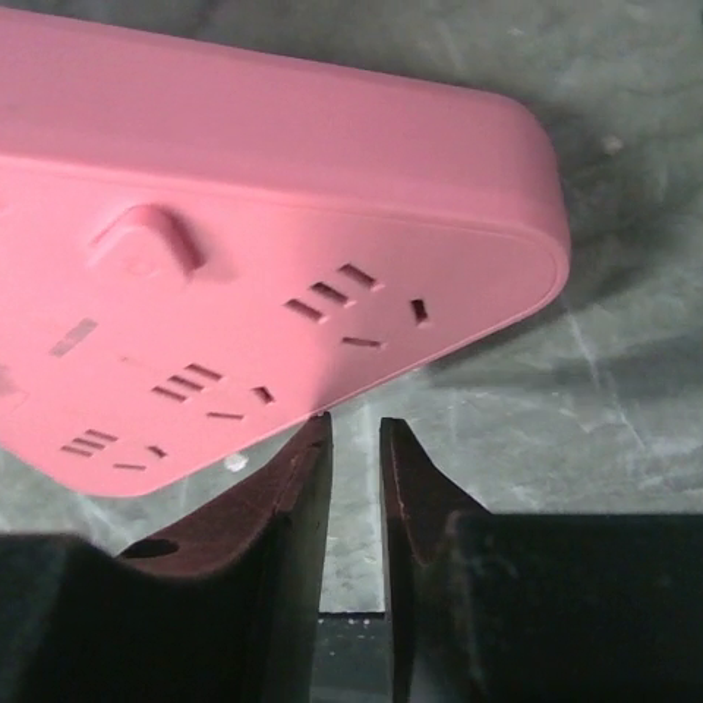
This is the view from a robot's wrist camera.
Is the gap between the fingertips and the pink power strip smaller than 18 cm?
Yes
